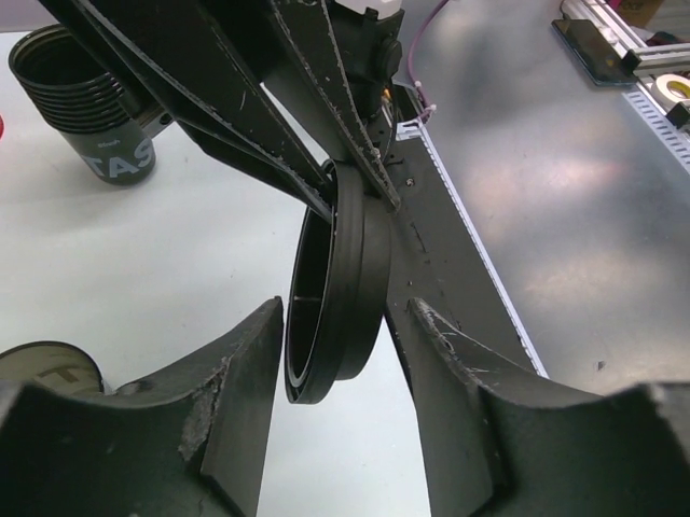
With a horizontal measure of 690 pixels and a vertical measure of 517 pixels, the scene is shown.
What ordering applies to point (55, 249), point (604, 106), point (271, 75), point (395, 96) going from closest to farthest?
point (271, 75), point (55, 249), point (395, 96), point (604, 106)

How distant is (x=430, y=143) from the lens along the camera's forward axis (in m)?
0.534

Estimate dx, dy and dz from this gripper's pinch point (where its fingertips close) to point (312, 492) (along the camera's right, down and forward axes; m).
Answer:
(-0.027, 0.166, 0.182)

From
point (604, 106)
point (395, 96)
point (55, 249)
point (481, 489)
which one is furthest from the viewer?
point (604, 106)

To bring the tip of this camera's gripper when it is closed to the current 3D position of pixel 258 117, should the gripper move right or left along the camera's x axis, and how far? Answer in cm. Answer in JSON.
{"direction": "left", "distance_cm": 2.5}

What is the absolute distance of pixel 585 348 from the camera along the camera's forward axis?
1.360ft

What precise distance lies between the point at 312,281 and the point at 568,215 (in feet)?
1.398

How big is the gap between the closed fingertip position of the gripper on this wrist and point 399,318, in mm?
269

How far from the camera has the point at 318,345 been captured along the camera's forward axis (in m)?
0.127

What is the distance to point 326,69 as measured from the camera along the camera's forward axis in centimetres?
12.8

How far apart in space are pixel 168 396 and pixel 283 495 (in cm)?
30.6

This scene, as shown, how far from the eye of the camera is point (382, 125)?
0.520m

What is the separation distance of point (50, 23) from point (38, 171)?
0.308 meters

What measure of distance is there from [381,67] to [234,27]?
0.336 meters

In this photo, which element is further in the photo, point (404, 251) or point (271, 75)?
point (404, 251)

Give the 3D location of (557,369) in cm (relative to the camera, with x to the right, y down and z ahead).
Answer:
(20.0, 10.4, 40.0)

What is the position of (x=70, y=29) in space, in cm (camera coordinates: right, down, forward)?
(-8.3, -6.9, 12.4)

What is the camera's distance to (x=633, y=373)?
407 mm

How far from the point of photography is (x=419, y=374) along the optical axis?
0.395ft

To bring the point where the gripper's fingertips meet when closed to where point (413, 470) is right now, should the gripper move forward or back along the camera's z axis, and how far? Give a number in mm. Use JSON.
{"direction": "forward", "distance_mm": 198}

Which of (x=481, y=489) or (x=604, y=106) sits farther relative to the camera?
(x=604, y=106)

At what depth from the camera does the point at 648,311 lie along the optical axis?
44.3 centimetres

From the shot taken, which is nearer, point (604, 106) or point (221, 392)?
point (221, 392)

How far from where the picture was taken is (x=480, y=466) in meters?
0.067

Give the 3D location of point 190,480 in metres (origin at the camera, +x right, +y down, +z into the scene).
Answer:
(-0.025, 0.034, 0.065)

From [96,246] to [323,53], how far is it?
15.09 inches

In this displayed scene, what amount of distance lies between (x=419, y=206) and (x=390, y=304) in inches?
5.08
